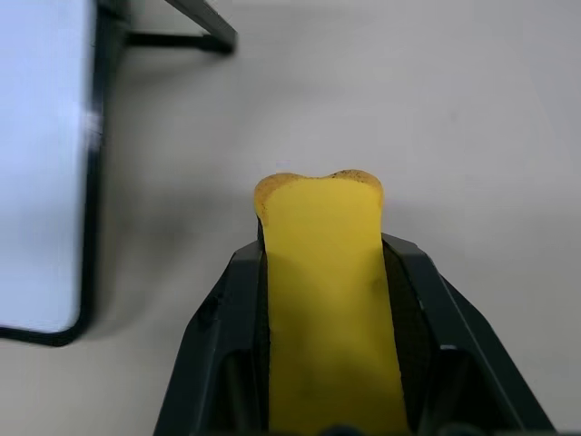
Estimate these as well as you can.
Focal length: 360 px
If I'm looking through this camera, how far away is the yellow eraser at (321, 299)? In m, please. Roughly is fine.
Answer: It's about 0.08 m away.
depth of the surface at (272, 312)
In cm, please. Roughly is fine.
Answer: 8 cm or so.
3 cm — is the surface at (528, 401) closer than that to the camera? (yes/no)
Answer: No
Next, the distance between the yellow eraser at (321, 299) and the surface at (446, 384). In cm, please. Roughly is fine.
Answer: approx 3 cm
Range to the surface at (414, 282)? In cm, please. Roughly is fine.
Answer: It's about 7 cm away.
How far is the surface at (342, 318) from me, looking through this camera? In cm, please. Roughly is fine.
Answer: Estimated at 8 cm.
